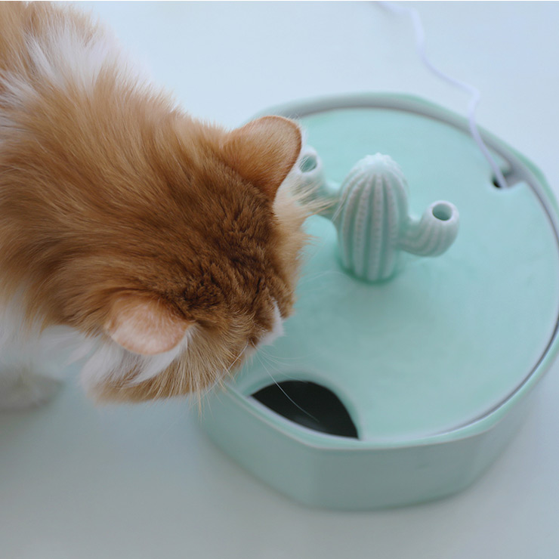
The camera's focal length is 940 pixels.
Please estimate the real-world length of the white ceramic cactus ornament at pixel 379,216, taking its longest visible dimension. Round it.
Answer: It comes to about 0.09 metres.
